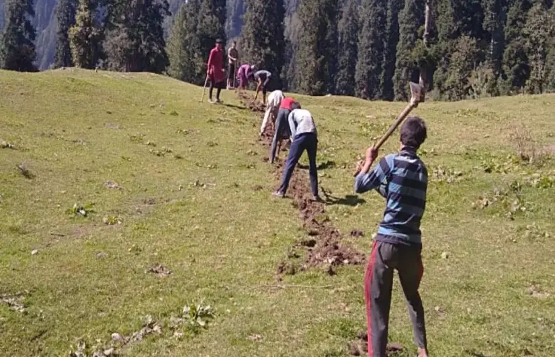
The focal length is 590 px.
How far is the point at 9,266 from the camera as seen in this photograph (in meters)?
9.63

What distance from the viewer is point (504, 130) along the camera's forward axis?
24500 millimetres

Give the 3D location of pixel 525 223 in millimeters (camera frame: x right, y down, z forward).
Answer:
(5526, 994, 13203)

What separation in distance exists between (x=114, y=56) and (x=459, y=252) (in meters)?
57.8

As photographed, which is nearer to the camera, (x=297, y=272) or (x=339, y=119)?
(x=297, y=272)

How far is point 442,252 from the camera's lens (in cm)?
1130

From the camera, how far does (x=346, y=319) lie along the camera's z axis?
8.06m

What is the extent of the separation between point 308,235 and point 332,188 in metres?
4.37

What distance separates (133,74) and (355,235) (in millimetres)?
28650

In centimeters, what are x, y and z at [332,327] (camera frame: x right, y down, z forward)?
(72, 196, 781)

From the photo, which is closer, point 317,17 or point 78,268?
point 78,268

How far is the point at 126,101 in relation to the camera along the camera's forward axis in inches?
1070

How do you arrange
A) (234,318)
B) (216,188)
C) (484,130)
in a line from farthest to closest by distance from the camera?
(484,130) → (216,188) → (234,318)

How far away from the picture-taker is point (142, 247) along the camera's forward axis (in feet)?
36.3

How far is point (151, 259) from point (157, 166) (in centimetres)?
764

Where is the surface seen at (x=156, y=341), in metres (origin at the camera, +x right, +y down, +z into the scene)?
(-1.56, 2.10, 7.65)

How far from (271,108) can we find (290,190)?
345cm

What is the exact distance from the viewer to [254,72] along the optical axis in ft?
106

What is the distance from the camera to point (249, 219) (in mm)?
12953

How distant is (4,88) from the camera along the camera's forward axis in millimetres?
25297

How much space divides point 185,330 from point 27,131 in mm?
14292

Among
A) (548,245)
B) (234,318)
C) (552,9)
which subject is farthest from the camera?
(552,9)

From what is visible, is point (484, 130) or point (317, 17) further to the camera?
point (317, 17)
